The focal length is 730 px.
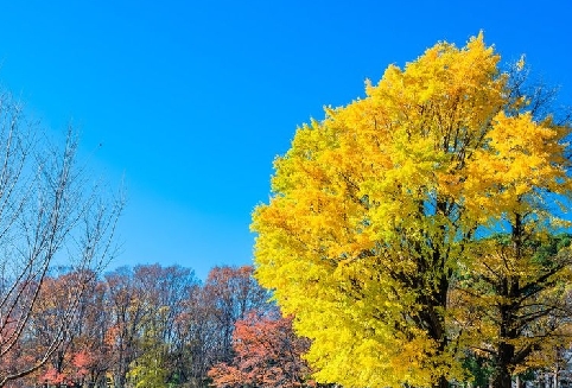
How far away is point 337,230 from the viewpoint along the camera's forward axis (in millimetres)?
25480

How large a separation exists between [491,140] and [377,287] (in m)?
6.58

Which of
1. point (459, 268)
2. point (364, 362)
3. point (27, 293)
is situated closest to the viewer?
point (27, 293)

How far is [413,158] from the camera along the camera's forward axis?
24481mm

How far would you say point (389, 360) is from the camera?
24264mm

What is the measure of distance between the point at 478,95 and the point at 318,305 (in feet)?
32.0

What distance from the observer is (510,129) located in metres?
25.6

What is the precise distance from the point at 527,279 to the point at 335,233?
8.52m

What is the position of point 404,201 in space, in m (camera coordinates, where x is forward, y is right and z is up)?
(25.12, 3.99, -0.25)

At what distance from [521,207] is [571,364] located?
1693 inches

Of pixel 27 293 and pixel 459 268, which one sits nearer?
pixel 27 293

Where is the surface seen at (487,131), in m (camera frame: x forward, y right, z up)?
(28.50, 7.63, 2.37)

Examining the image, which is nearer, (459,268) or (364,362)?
(364,362)

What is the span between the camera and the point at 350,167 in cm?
2676

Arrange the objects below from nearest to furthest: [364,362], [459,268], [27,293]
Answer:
[27,293], [364,362], [459,268]

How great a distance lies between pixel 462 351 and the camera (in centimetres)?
2882

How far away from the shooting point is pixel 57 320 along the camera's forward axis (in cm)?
1374

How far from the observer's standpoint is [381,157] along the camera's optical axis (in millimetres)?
25646

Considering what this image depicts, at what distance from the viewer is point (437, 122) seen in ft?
92.3

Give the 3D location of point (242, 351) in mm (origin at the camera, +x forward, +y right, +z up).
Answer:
(71094, -4233, -15449)

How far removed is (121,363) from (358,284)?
5706cm

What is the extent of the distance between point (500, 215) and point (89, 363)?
57.6 metres
